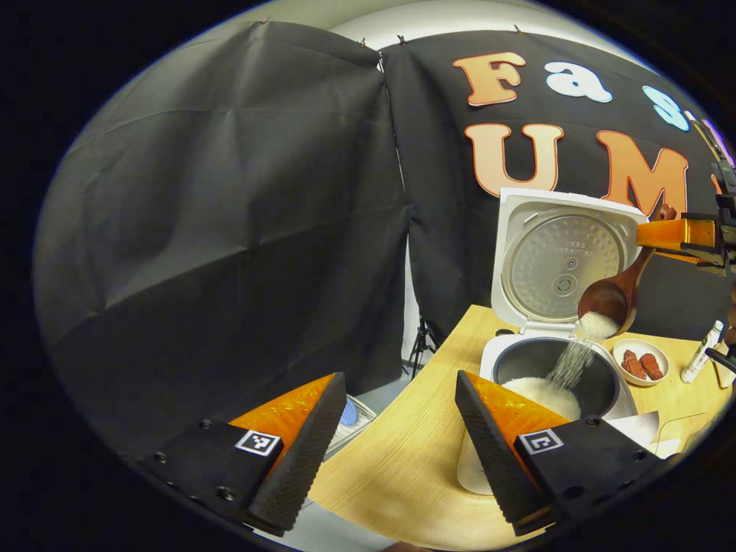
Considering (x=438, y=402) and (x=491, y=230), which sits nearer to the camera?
(x=438, y=402)

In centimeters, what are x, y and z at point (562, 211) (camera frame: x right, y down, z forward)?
(25.6, -10.2, 24.1)

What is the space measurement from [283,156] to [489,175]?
67.6cm

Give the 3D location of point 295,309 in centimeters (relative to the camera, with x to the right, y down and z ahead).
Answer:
(-19.6, 10.0, 63.5)

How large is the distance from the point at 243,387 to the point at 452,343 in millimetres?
581

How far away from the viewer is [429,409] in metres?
0.400

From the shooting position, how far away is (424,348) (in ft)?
4.014

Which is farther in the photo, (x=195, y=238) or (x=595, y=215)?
(x=195, y=238)

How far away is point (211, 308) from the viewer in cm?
44.9

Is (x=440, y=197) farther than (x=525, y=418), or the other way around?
(x=440, y=197)

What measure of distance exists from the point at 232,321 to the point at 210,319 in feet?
0.190

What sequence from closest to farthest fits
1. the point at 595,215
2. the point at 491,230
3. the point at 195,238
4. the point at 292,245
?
the point at 595,215 < the point at 195,238 < the point at 292,245 < the point at 491,230

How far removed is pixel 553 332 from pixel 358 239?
2.096 feet

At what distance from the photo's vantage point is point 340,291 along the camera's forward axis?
76.9cm

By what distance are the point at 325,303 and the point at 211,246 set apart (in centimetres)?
38.8

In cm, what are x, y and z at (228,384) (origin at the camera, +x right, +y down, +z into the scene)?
(-35.7, 29.8, 48.5)

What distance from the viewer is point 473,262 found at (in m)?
0.932

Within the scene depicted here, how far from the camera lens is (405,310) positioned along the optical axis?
3.867ft

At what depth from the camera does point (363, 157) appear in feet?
2.465

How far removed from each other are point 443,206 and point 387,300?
0.495 m

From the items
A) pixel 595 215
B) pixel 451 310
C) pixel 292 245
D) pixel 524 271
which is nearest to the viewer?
pixel 595 215

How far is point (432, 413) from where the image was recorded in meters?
0.390

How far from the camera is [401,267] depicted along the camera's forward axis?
1.041 m
